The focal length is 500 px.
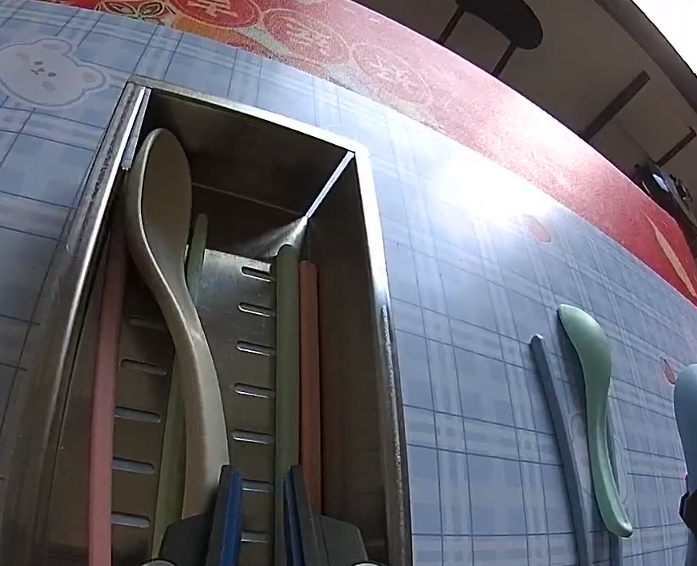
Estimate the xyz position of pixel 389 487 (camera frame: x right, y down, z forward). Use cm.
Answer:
(1.2, 5.1, 11.8)

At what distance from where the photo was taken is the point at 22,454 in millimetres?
77

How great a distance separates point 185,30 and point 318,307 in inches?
8.12

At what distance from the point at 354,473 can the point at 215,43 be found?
256 millimetres

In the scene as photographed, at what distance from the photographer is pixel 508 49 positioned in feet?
3.58

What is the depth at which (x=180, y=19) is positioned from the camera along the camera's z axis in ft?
0.90

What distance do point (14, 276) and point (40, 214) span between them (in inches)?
1.11

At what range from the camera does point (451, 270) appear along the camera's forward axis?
25.2 centimetres

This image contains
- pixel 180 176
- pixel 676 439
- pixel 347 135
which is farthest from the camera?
pixel 676 439

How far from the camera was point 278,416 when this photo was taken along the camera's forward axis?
0.15m

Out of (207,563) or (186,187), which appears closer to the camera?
(207,563)

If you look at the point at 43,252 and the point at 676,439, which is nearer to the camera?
the point at 43,252

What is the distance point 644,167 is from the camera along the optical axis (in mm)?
1248

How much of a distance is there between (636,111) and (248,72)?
1509mm

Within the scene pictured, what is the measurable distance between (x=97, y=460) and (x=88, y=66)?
194 millimetres

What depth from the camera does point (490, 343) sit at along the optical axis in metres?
0.24

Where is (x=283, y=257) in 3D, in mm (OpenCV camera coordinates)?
(-25, -10, 194)

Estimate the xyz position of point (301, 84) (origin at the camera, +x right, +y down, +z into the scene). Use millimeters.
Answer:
(-24, -122, 286)

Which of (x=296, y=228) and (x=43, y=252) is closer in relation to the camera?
(x=43, y=252)

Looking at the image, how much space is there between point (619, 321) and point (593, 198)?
174 millimetres

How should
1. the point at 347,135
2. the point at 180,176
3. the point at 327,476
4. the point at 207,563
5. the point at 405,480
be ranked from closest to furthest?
the point at 207,563 < the point at 405,480 < the point at 327,476 < the point at 180,176 < the point at 347,135

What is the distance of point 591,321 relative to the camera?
0.910ft

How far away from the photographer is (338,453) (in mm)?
142
